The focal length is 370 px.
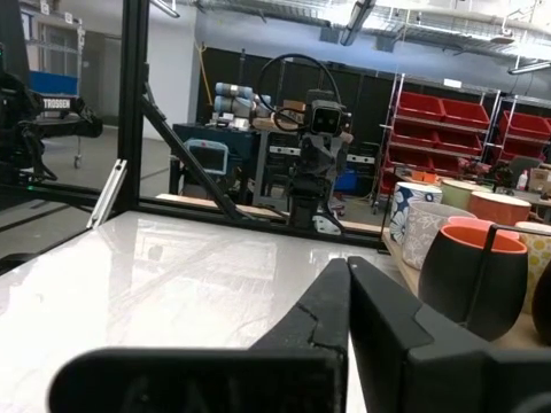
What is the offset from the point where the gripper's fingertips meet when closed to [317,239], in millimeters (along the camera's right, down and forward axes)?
(66, 47, 642)

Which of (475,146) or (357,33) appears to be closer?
(475,146)

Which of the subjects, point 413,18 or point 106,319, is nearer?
point 106,319

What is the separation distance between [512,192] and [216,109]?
2503 millimetres

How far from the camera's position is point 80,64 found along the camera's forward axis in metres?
4.012

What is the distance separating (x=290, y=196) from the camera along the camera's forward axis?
762mm

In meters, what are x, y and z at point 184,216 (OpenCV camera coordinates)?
(-0.181, 0.020, 0.764)

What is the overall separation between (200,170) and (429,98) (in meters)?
3.487

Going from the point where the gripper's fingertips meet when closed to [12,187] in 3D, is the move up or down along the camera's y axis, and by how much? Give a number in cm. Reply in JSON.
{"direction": "up", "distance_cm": 5.6}

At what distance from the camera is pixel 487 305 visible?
0.330 meters

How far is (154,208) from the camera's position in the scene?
0.773 meters

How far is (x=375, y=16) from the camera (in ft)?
14.923

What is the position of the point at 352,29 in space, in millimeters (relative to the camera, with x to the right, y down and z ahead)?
(980, -2234, 4602)

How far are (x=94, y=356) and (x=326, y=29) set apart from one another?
17.292ft

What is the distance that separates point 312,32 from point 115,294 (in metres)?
4.944

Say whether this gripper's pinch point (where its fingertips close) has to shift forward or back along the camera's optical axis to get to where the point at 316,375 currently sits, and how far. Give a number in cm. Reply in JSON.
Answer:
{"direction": "back", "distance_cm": 7.3}

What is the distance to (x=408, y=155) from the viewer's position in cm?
375.0

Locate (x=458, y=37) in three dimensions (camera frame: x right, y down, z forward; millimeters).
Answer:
(2269, -2101, 4401)

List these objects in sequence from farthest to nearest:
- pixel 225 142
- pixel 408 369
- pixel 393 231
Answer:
pixel 225 142 > pixel 393 231 > pixel 408 369

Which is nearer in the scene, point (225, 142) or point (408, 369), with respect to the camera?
point (408, 369)

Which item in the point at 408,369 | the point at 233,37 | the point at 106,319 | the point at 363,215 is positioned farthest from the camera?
the point at 233,37

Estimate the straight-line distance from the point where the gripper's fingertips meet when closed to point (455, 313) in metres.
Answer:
0.296

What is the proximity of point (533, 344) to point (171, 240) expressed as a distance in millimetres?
537

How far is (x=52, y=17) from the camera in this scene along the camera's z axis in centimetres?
383.8

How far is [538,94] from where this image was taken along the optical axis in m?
4.438

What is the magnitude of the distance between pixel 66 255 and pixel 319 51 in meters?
4.803

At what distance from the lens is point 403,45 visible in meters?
4.636
